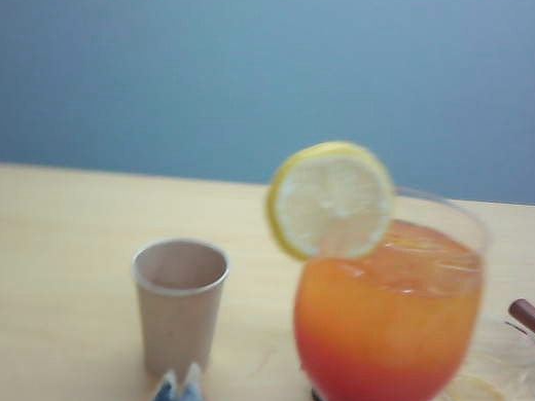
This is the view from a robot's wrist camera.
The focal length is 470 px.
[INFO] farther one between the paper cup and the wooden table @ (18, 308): wooden table
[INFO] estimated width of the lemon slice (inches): 2.1
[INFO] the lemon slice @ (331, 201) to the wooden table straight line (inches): 14.0
